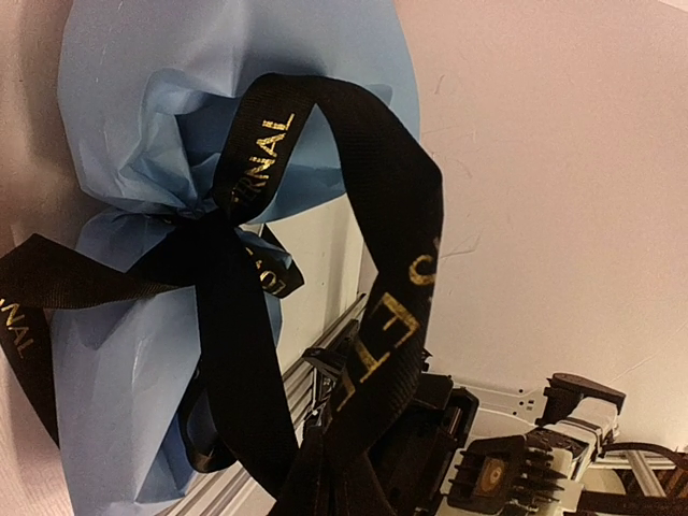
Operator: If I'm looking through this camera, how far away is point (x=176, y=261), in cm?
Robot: ~12.7 cm
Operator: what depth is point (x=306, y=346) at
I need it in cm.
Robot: ~48.9 cm
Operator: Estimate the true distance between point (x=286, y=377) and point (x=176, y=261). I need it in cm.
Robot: ~33.6 cm
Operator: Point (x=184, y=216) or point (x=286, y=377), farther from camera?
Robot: point (x=286, y=377)
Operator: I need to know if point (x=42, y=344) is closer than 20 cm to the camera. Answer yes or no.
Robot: yes
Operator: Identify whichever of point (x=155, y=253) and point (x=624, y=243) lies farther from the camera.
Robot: point (x=624, y=243)
